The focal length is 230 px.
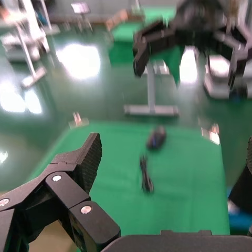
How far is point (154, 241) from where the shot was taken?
0.227 ft

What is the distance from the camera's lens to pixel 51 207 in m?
0.11

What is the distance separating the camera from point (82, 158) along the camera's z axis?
0.421 feet

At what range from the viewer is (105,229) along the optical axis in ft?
0.26

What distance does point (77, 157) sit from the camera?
129 millimetres

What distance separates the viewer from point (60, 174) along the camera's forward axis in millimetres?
114

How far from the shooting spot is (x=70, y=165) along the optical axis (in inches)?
4.81
